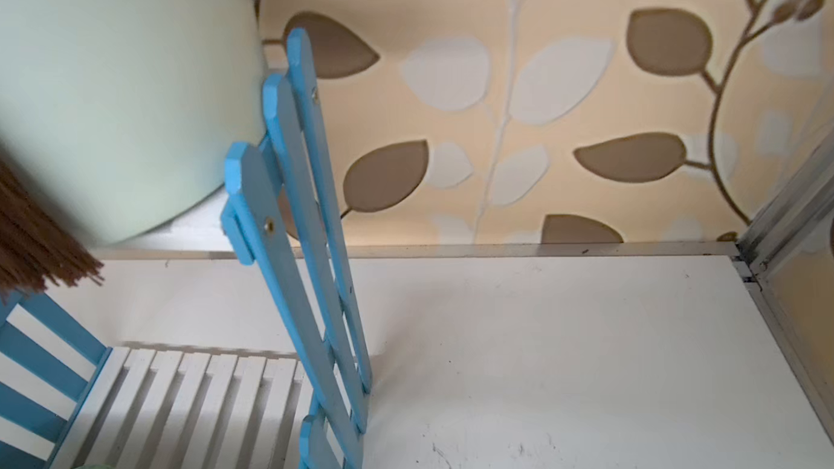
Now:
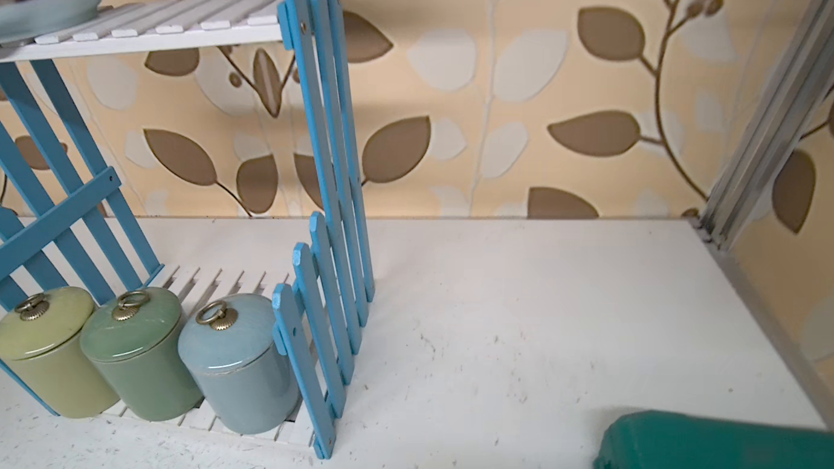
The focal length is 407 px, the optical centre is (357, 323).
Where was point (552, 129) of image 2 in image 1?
[578, 153]
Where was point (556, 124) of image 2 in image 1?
[584, 147]
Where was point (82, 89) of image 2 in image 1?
out of view
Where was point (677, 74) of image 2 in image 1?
[743, 92]
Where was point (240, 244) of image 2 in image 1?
[204, 299]
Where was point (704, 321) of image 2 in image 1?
[758, 412]
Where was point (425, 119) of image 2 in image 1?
[421, 144]
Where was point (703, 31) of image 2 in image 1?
[788, 40]
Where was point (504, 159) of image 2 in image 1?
[518, 188]
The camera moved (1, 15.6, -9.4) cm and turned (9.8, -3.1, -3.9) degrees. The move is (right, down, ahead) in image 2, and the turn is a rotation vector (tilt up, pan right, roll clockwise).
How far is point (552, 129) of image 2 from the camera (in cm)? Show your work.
Same point in image 1: (578, 153)
Lens distortion: small, but non-square pixels can throw off triangulation
Estimated depth ≈ 51.3 cm
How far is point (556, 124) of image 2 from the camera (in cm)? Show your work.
Same point in image 1: (584, 147)
Lens distortion: small, but non-square pixels can throw off triangulation
Estimated depth ≈ 50.9 cm
